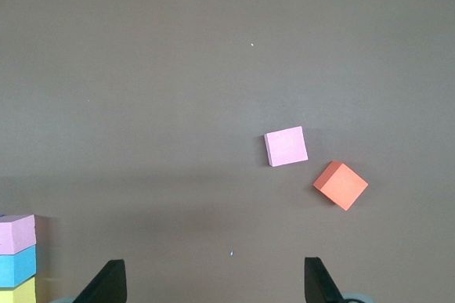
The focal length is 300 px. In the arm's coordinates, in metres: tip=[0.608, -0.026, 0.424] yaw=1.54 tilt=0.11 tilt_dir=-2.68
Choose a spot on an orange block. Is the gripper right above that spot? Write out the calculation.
Orange block: pixel (340, 183)
Where the gripper would land: (239, 178)
Error right in the picture ≈ 0.178 m
Error up in the picture ≈ -0.005 m
Picture right, in the arm's axes = (cos(yaw), sin(yaw)) = (cos(1.54), sin(1.54)) = (0.031, 1.000)
Picture up, in the arm's axes = (-sin(yaw), cos(yaw)) = (-1.000, 0.031)
Move = error right * picture right + error up * picture up = 0.178 * (0.031, 1.000) + (-0.005) * (-1.000, 0.031) = (0.011, 0.178) m
New position = tip + move = (0.608, -0.026) + (0.011, 0.178) = (0.619, 0.152) m
Length of the move = sqrt(0.011^2 + 0.178^2) = 0.178 m
Lined up (within 0.02 m)? 0.178 >= 0.02, so no
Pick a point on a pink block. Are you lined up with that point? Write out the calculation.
Pink block: pixel (286, 148)
Where the gripper would land: (239, 178)
Error right in the picture ≈ 0.084 m
Error up in the picture ≈ 0.059 m
Picture right, in the arm's axes = (cos(yaw), sin(yaw)) = (cos(1.54), sin(1.54)) = (0.031, 1.000)
Picture up, in the arm's axes = (-sin(yaw), cos(yaw)) = (-1.000, 0.031)
Move = error right * picture right + error up * picture up = 0.084 * (0.031, 1.000) + 0.059 * (-1.000, 0.031) = (-0.056, 0.086) m
New position = tip + move = (0.608, -0.026) + (-0.056, 0.086) = (0.552, 0.060) m
Length of the move = sqrt((-0.056)^2 + 0.086^2) = 0.103 m
Lined up (within 0.02 m)? 0.103 >= 0.02, so no
